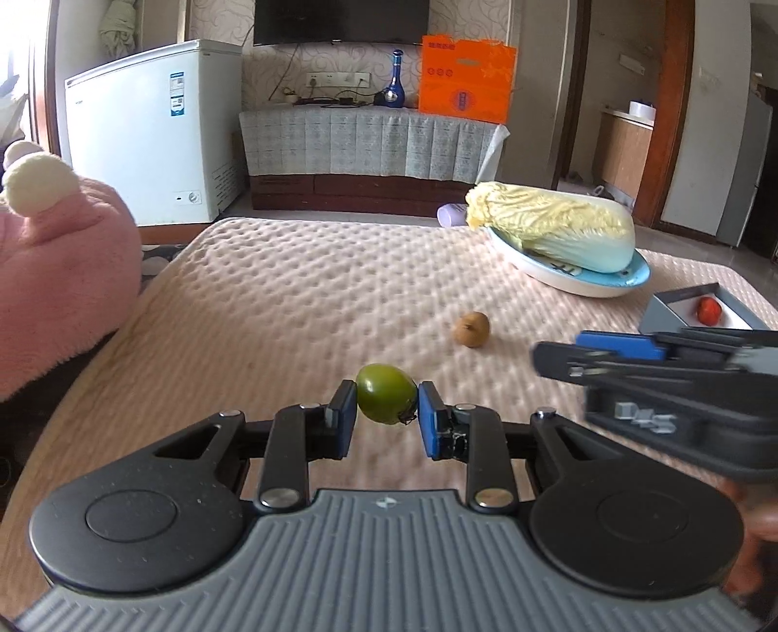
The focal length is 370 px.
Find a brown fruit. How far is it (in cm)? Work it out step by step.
Location: (472, 329)
Edges: (466, 347), (478, 311)
Size in the image = sqrt((478 - 466)^2 + (347 - 311)^2) = 38 px
True size: about 2.7 cm
Depth = focal length * true size / size in the image = 370 * 2.7 / 38 = 26.3 cm
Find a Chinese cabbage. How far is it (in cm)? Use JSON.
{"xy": [555, 226], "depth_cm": 34.2}
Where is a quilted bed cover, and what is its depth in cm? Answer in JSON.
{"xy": [292, 291], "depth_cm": 30.2}
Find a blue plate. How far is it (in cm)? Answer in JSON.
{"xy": [584, 287], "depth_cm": 30.4}
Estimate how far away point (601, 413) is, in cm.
12.2
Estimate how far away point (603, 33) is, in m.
2.22
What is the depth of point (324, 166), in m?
1.57
